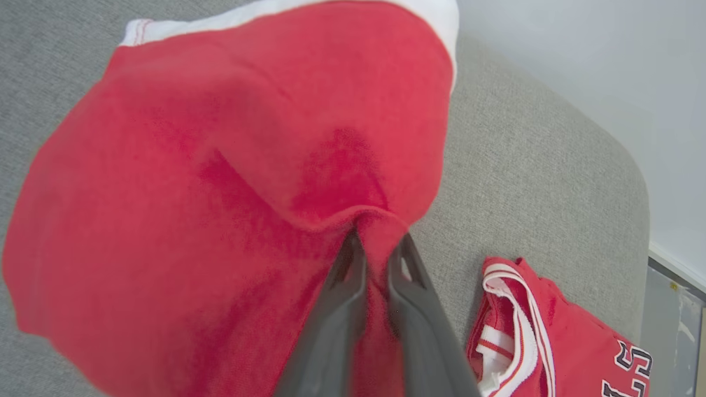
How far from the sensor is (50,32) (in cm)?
18.8

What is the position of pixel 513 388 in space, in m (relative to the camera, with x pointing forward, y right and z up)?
(0.182, 0.094, -0.112)

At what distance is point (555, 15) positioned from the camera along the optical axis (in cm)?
38.0

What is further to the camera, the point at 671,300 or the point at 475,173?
the point at 671,300

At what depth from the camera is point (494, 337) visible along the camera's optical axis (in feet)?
0.62

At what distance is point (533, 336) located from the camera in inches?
7.45

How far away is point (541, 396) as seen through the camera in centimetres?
19.0

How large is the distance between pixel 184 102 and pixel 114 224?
0.05 meters

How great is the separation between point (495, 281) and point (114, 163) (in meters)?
0.20

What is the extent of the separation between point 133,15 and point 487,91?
0.24 metres

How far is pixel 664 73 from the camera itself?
0.38 meters

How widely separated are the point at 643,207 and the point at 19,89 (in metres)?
0.50

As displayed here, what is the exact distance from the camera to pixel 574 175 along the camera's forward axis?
0.29 metres

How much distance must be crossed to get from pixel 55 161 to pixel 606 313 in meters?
0.38

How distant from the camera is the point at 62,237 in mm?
132

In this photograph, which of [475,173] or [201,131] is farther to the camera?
[475,173]

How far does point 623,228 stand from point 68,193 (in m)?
0.41

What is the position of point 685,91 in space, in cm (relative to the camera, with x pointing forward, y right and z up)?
(38.0, 41.0, 13.6)

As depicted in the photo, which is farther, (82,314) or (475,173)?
(475,173)

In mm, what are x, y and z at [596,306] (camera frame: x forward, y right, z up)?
(263, 208, -92)

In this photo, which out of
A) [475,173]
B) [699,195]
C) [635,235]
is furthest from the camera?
[699,195]

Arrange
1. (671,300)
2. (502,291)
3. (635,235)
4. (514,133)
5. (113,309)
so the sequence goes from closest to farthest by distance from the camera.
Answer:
(113,309) → (502,291) → (514,133) → (635,235) → (671,300)

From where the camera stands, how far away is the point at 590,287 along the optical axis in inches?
10.45
